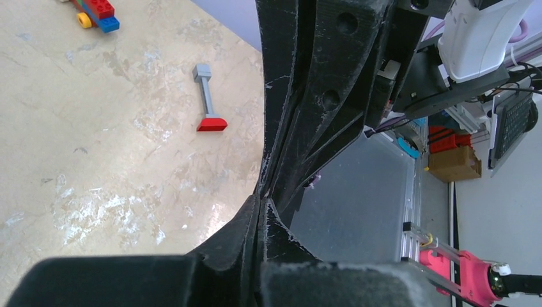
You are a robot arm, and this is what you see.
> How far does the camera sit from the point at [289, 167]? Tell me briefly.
From the lens, the point at [289, 167] is about 142 millimeters away.
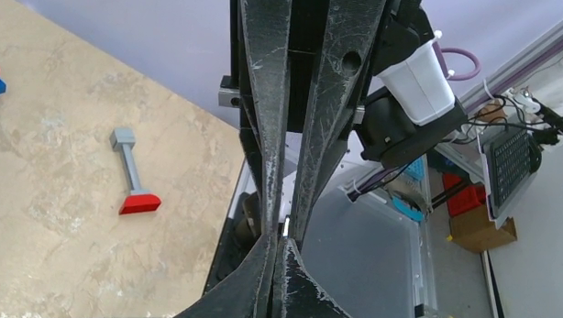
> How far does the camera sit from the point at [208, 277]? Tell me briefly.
From the lens, the point at [208, 277] is about 689 millimeters away.
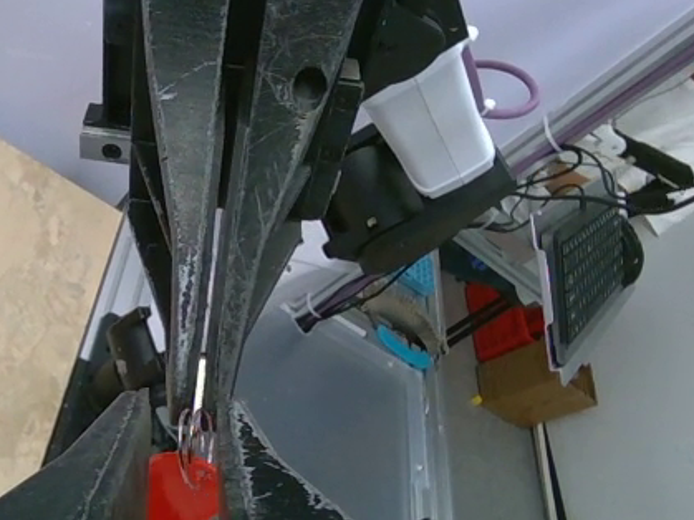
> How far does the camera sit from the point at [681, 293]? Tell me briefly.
From the lens, the point at [681, 293] is about 2914 millimeters away.
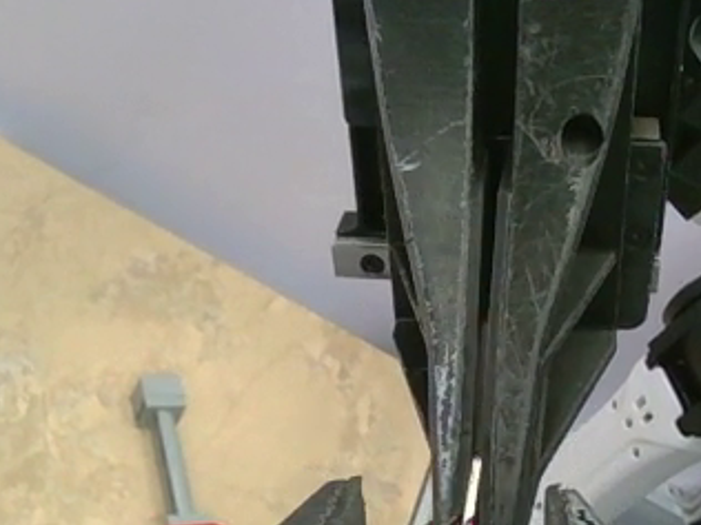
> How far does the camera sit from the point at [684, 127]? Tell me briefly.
From the lens, the point at [684, 127] is about 294 millimeters away.
